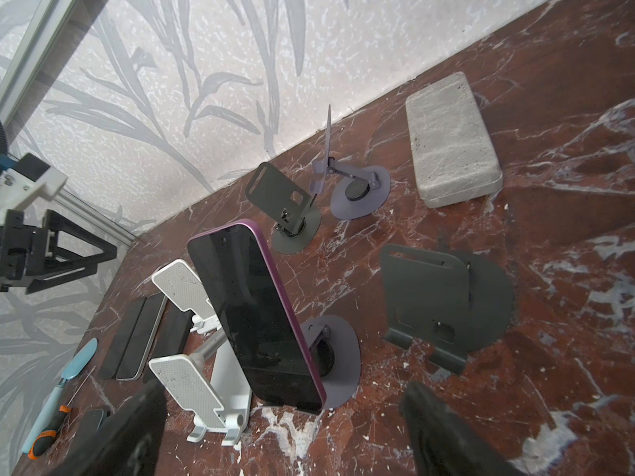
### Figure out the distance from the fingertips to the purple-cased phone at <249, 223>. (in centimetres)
9.9 cm

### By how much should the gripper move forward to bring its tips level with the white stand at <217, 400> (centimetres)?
10.0 cm

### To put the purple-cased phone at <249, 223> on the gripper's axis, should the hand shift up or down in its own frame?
up

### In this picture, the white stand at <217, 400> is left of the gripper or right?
left

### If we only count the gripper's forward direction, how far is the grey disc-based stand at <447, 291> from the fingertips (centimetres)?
8.1 cm

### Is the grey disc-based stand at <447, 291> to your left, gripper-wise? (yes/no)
no

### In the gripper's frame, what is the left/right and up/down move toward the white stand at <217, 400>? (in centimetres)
left by 6.2 cm, then down by 15.1 cm

